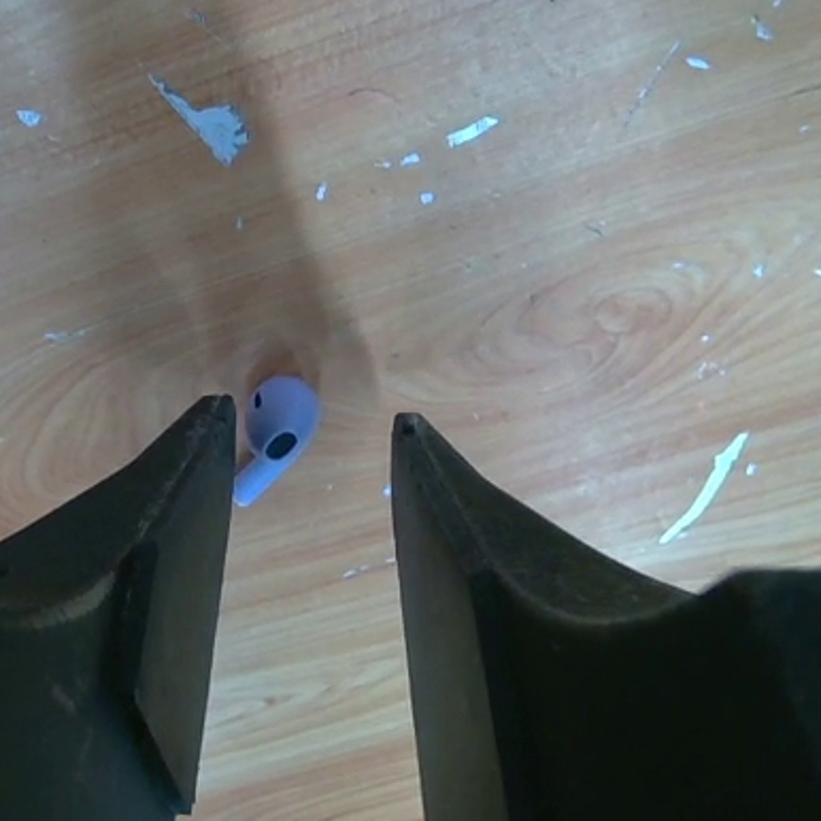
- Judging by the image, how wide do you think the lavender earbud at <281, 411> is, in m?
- 0.011 m
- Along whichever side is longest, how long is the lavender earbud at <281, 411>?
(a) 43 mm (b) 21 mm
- b
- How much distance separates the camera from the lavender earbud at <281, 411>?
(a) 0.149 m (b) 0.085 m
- a
